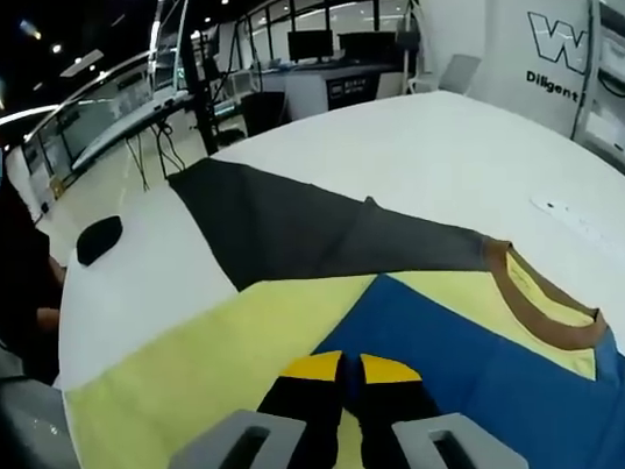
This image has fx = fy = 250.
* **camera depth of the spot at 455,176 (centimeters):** 26.2
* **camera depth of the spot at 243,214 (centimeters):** 24.8
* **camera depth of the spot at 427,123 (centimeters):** 41.2
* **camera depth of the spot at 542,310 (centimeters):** 11.2
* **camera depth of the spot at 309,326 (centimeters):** 14.8
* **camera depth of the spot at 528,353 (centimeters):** 9.8
